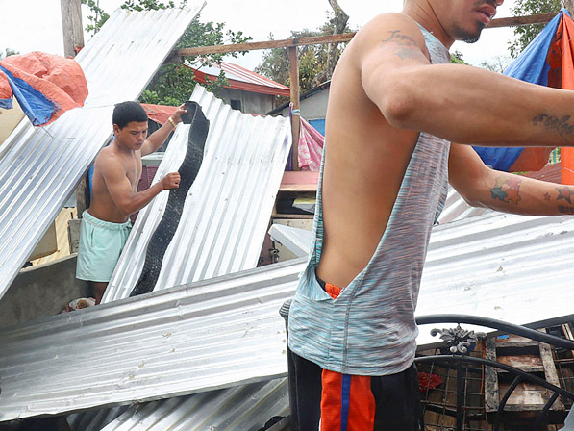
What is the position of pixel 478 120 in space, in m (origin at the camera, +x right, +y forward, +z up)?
(0.35, 1.07, 0.17)

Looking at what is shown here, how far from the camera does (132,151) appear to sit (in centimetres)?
543

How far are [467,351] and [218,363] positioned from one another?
4.36 feet

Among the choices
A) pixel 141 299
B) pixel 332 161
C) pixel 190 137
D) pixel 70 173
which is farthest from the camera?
pixel 190 137

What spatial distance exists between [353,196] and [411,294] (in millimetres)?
326

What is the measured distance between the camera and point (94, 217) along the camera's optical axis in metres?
5.57

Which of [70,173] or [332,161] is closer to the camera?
[332,161]

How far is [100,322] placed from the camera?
4.29 meters

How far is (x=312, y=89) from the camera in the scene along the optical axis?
21.2m

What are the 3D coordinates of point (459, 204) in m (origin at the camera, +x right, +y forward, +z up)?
(1.49, 5.07, 0.10)

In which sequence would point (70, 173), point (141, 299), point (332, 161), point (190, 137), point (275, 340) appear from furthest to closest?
point (190, 137) > point (70, 173) > point (141, 299) > point (275, 340) > point (332, 161)

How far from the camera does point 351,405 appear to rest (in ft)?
5.38

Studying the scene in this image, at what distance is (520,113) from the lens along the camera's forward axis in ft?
3.49

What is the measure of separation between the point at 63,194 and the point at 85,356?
5.43ft

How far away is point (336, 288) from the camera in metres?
1.68

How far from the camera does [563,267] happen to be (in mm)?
2996

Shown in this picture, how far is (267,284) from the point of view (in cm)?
383

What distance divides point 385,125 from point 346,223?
0.31 metres

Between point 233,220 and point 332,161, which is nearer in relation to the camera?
point 332,161

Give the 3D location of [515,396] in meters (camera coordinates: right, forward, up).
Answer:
(1.39, 3.57, -1.10)

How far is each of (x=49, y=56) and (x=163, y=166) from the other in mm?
1567

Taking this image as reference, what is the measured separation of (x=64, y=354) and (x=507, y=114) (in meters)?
3.74

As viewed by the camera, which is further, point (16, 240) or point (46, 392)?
point (16, 240)
